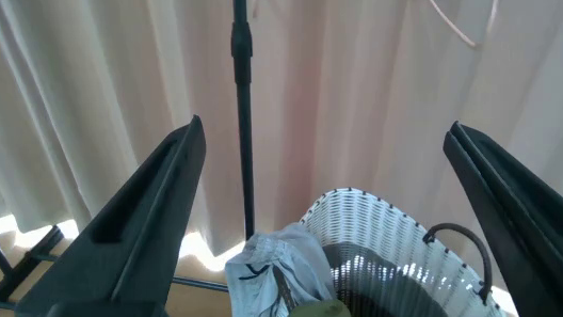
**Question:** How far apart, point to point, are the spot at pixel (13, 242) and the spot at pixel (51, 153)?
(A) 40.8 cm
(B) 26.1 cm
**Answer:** (A)

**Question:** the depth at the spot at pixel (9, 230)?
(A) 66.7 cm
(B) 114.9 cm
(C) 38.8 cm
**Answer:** (B)

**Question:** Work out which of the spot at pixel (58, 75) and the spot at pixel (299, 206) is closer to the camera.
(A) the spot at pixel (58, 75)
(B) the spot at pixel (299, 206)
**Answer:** (A)

